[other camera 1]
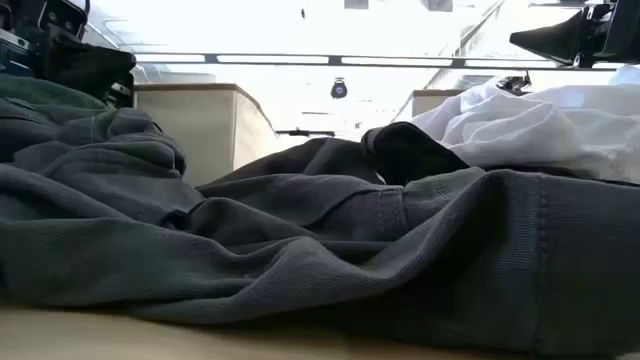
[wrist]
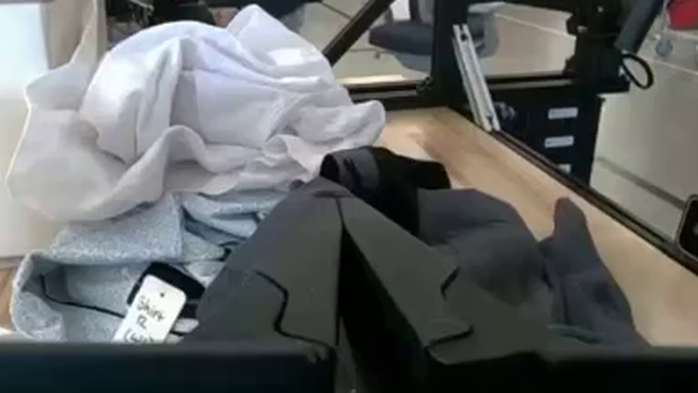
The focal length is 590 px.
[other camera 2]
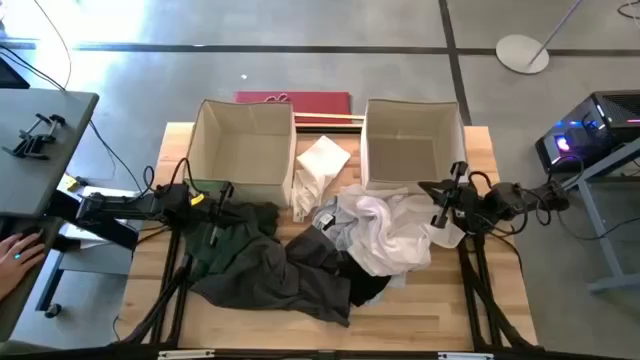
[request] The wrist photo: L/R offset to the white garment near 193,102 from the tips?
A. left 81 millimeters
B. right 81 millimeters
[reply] A.
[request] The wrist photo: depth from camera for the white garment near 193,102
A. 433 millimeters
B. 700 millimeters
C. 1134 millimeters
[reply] A.
